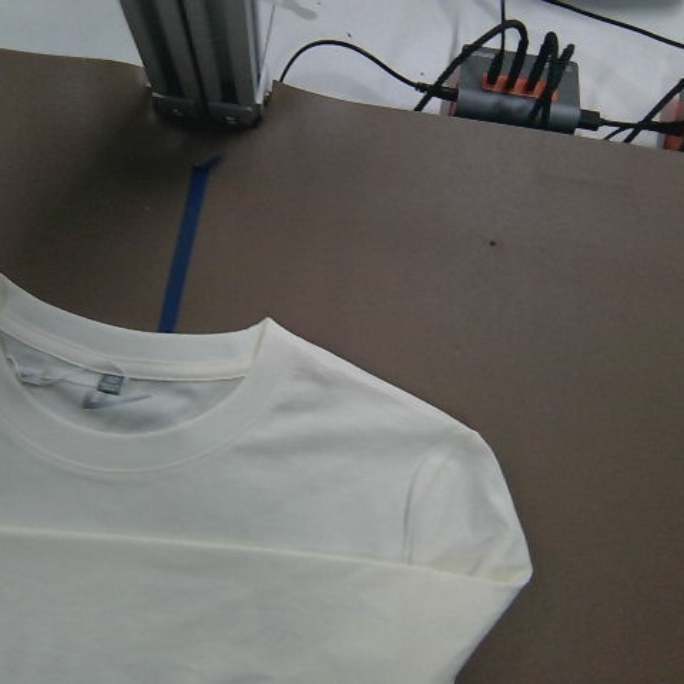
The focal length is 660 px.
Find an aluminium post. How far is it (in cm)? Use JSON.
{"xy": [195, 57], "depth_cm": 35.2}
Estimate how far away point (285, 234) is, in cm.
40.3
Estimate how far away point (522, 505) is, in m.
0.379
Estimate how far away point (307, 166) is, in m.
0.411
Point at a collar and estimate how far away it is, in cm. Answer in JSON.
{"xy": [138, 386], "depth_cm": 38.5}
